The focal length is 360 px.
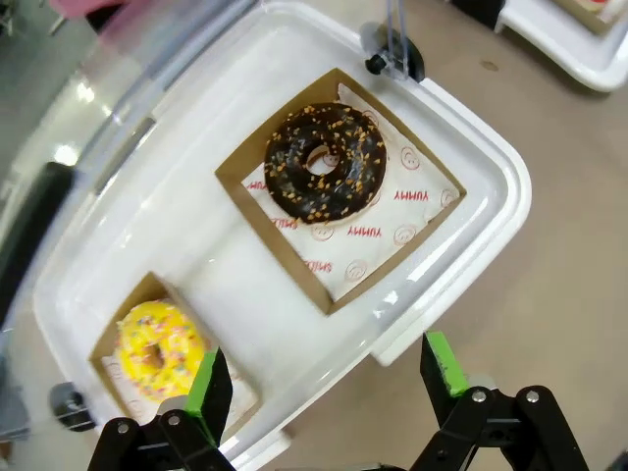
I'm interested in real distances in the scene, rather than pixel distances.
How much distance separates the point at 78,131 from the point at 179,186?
210 mm

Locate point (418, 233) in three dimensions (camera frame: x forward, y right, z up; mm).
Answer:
(243, 74, 5)

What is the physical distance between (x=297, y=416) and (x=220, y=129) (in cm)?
26.1

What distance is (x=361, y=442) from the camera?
255 millimetres

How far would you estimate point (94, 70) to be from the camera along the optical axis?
11.2 centimetres

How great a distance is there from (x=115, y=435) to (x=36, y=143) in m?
0.119

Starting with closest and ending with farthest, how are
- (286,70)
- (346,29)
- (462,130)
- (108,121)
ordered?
(108,121)
(462,130)
(346,29)
(286,70)

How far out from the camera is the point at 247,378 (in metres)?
0.267

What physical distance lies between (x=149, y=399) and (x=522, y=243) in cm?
34.9

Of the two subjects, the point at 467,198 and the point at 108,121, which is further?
the point at 467,198

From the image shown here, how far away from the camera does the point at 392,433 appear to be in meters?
0.250

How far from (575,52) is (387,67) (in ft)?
0.628

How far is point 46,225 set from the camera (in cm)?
10.5

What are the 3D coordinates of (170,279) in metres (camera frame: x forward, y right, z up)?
(0.302, -0.129, -0.035)

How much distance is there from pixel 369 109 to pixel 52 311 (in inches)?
16.02

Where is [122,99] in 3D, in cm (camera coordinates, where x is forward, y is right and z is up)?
(11.0, -7.0, 5.1)

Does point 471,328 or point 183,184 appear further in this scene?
point 183,184

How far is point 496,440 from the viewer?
91 millimetres

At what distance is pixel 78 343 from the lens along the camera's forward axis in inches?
12.90

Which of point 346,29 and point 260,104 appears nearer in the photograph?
point 346,29

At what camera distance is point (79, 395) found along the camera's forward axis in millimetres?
280

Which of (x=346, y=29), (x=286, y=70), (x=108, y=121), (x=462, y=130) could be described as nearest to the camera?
(x=108, y=121)

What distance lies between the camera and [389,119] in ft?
0.821
